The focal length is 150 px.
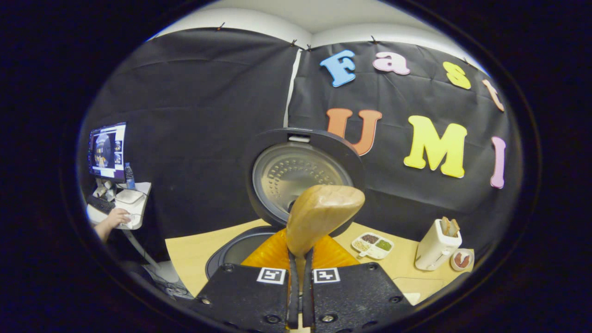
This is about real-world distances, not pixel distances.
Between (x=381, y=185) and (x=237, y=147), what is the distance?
0.886 m

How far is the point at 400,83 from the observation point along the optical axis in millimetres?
551

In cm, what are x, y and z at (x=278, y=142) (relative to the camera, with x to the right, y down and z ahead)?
(-2.9, -4.7, 21.7)

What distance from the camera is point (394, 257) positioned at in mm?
377

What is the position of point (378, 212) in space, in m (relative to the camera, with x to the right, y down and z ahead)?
(0.422, 0.254, 0.662)

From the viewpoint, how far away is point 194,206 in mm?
875

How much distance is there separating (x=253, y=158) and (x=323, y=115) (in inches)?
30.08

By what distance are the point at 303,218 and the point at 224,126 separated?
1061 millimetres

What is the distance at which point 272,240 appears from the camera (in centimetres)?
11.2

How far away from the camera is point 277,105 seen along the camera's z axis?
100.3 centimetres

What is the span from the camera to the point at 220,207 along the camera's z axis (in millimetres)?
1051

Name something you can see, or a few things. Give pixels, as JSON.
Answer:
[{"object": "white toaster", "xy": [437, 245]}, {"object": "rice cooker", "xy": [300, 176]}]

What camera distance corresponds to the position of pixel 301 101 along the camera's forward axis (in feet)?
3.085

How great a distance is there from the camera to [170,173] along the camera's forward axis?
70.9cm

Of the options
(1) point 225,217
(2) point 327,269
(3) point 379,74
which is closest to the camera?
(2) point 327,269

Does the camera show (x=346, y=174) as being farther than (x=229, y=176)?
No

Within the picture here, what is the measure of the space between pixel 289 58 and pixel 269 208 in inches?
51.51

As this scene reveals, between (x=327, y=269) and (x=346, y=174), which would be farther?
(x=346, y=174)
